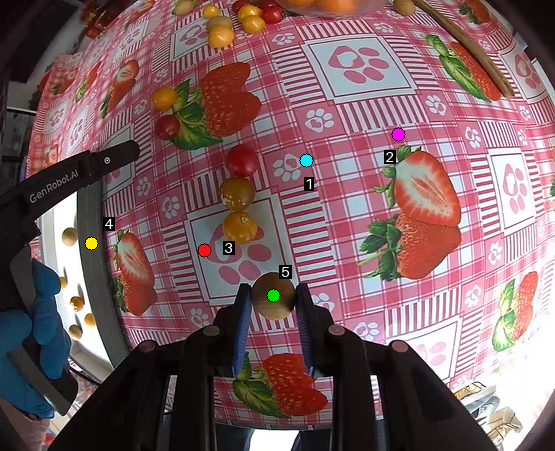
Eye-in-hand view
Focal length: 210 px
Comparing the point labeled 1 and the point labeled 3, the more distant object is the point labeled 3.
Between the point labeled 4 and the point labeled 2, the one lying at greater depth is the point labeled 4.
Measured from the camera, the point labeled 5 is 4.2 inches away.
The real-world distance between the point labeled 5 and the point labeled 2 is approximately 5.2 inches.
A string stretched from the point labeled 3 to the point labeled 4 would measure 5.6 inches.
